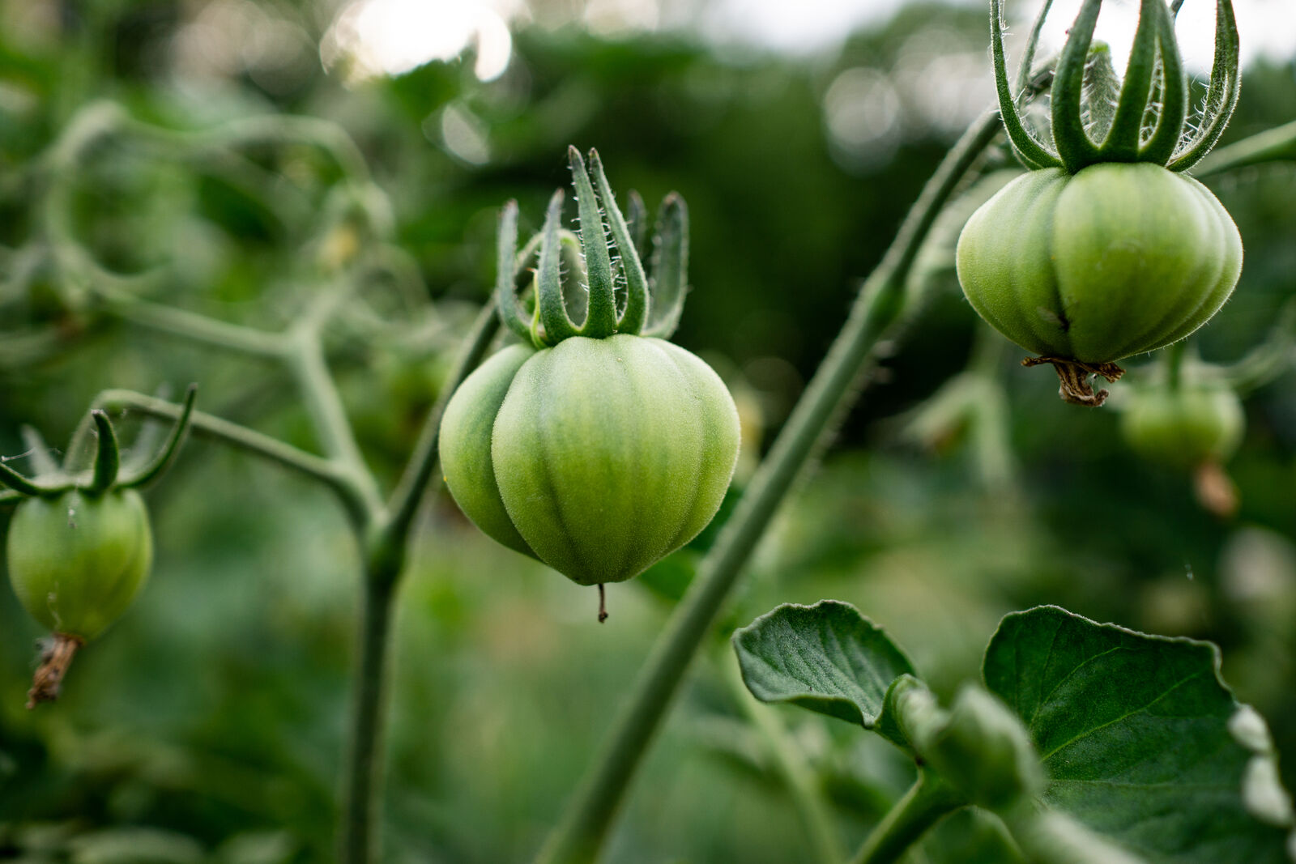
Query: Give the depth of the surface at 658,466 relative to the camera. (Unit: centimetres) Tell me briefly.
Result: That's 16.1 centimeters.
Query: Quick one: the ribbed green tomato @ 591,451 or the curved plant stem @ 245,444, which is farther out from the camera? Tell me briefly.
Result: The curved plant stem lies farther out.
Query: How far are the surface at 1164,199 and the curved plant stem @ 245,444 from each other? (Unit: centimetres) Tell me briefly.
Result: Best guess: 14.0 centimeters.
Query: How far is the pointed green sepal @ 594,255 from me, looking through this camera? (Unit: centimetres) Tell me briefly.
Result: I'd estimate 16.5 centimeters.
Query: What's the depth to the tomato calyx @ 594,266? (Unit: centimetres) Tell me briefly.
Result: Its depth is about 16.6 centimeters.
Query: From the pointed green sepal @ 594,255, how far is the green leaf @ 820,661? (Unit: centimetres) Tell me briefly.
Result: Looks like 6.3 centimeters.
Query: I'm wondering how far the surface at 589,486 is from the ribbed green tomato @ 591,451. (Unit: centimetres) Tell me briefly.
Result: Looks like 0.4 centimeters.
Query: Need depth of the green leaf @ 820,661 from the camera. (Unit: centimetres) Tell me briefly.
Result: That's 17.3 centimeters.
